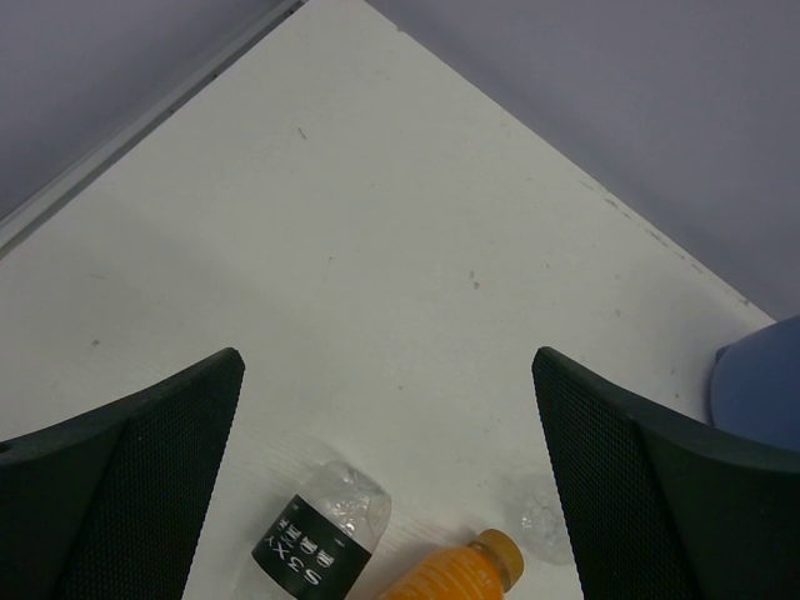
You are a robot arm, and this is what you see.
If the robot pushed the black-labelled bottle at [319, 539] sideways toward the orange bottle at [456, 574], would it push to the right or left, as seen by the camera? Answer in JSON. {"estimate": "right"}
Suppose a robot labels objects in order along a horizontal pass, and the orange bottle at [456, 574] gets an earlier label than the black-labelled bottle at [319, 539]. Did it start at the left or right? Answer in JSON. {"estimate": "right"}
